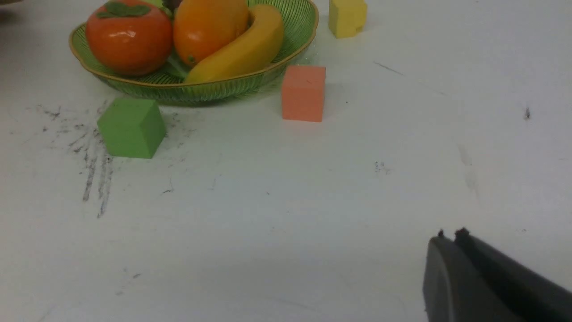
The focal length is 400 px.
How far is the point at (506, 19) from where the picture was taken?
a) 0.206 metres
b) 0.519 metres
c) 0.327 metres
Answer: b
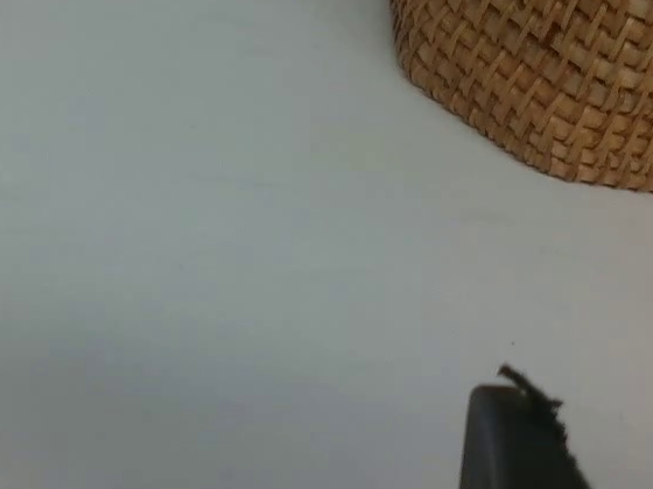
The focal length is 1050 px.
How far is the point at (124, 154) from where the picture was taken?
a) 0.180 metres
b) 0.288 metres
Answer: b
